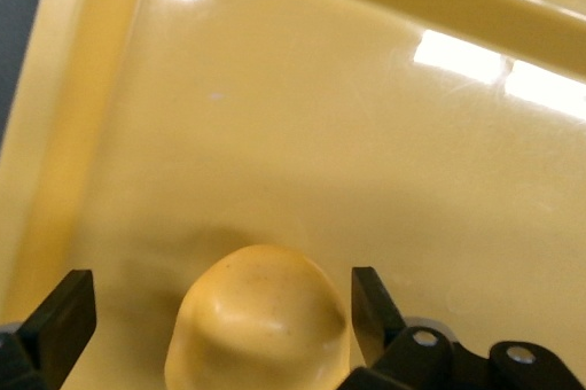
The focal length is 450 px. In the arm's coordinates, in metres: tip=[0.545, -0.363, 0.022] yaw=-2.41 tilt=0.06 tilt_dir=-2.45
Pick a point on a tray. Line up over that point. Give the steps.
Tray: at (341, 103)
Where the gripper would land: (224, 298)
Offset right in the image ~ 0.050 m
Offset up in the image ~ 0.071 m
Image right, in the arm's axes = (cos(yaw), sin(yaw)) = (cos(-2.41), sin(-2.41)) = (-0.744, -0.668)
Image up, in the arm's axes = (-sin(yaw), cos(yaw)) = (0.668, -0.744)
Move = offset right * image right + offset up * image up = 0.050 * (-0.744, -0.668) + 0.071 * (0.668, -0.744) = (0.010, -0.086) m
New position = tip + move = (0.545, -0.363) + (0.010, -0.086) = (0.555, -0.449) m
Distance to move = sqrt(0.010**2 + (-0.086)**2) = 0.087 m
Lined up before the move (within 0.02 m)? 0.087 >= 0.02, so no
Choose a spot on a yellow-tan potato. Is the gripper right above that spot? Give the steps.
Yellow-tan potato: at (260, 320)
Where the gripper would land: (224, 298)
Offset right in the image ~ 0.012 m
Offset up in the image ~ -0.004 m
Image right, in the arm's axes = (cos(yaw), sin(yaw)) = (cos(-2.41), sin(-2.41)) = (-0.744, -0.668)
Image up, in the arm's axes = (-sin(yaw), cos(yaw)) = (0.668, -0.744)
Move = offset right * image right + offset up * image up = 0.012 * (-0.744, -0.668) + (-0.004) * (0.668, -0.744) = (-0.012, -0.005) m
New position = tip + move = (0.545, -0.363) + (-0.012, -0.005) = (0.533, -0.368) m
Distance to move = sqrt((-0.012)**2 + (-0.005)**2) = 0.013 m
Lined up (within 0.02 m)? 0.013 < 0.02, so yes
